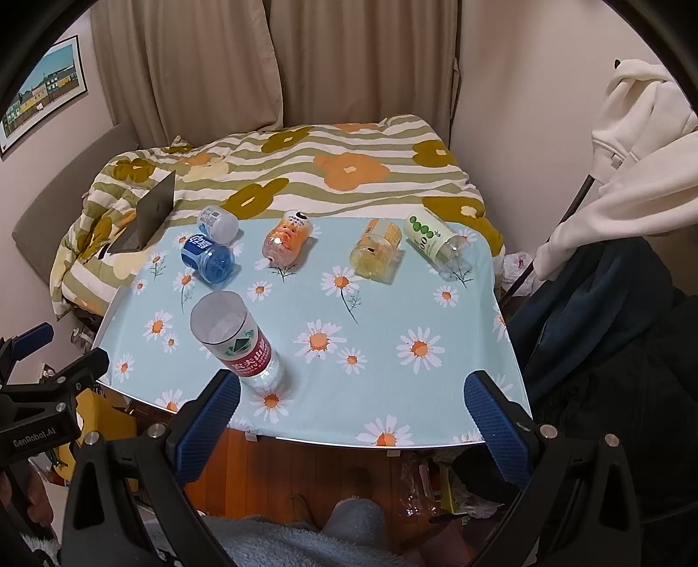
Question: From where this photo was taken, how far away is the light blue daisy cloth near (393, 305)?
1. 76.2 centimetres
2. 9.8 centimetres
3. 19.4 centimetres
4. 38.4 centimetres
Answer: 4. 38.4 centimetres

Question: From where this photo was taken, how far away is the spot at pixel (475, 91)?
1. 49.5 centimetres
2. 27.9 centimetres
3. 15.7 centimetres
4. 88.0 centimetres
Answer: 4. 88.0 centimetres

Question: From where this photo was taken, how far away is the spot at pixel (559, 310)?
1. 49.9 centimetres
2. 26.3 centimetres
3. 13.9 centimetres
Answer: 2. 26.3 centimetres

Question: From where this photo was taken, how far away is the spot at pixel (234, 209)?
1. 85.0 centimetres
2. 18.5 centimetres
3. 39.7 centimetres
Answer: 1. 85.0 centimetres

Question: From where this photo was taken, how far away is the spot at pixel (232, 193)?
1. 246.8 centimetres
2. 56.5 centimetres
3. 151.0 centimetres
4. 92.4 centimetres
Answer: 4. 92.4 centimetres

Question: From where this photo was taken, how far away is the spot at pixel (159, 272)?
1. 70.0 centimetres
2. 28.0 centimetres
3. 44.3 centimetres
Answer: 3. 44.3 centimetres

